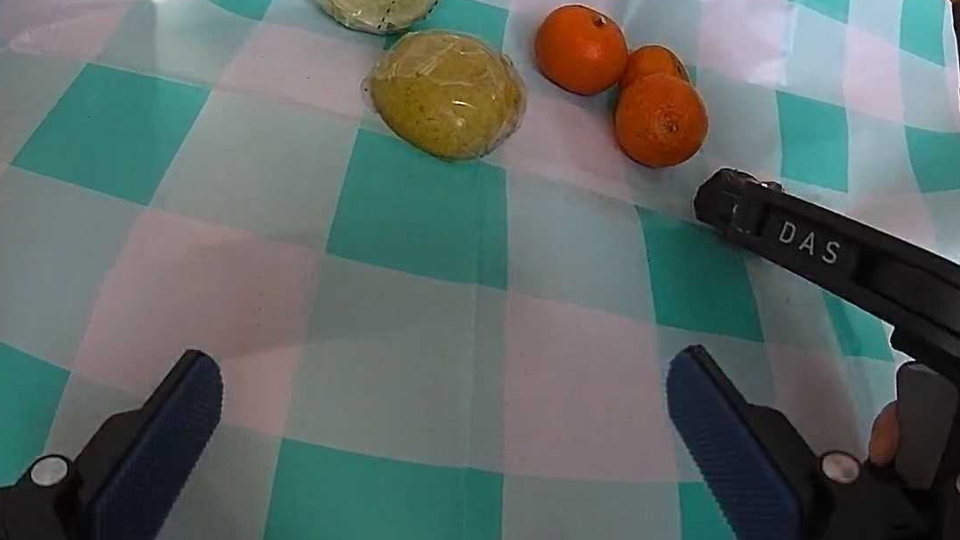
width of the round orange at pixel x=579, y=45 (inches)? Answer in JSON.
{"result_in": 1.8}

